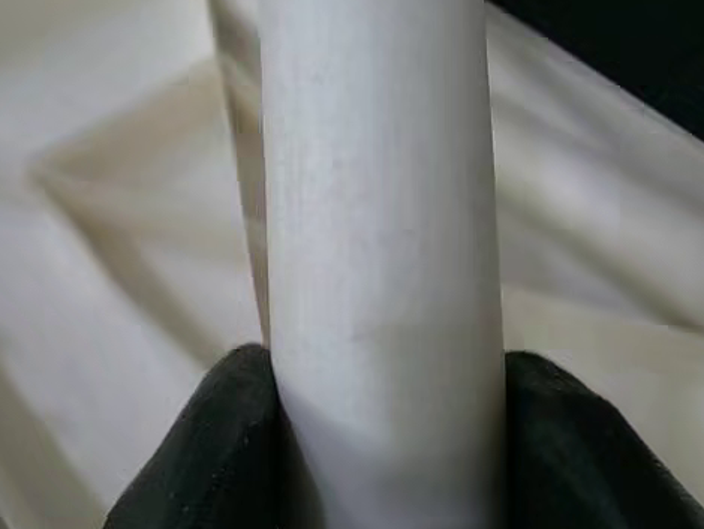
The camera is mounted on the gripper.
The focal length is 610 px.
the depth at pixel (x=343, y=291) in cm?
Answer:
7.4 cm
How far into the scene is pixel (x=90, y=258), counting from the camera in cm?
Answer:
21.5 cm
How far from the camera would you say pixel (x=501, y=426) is in cm?
Answer:
7.6 cm
Length of the straight line joining pixel (x=6, y=364) and pixel (x=417, y=242) in cm?
Answer:
17.4 cm
what depth is pixel (x=417, y=242) at
(Unit: cm)
Answer:
7.4 cm
What distance separates pixel (x=6, y=364) from the camera in cm?
Answer:
19.3 cm
What is the depth value of pixel (x=111, y=171) in cm?
Answer:
23.5 cm
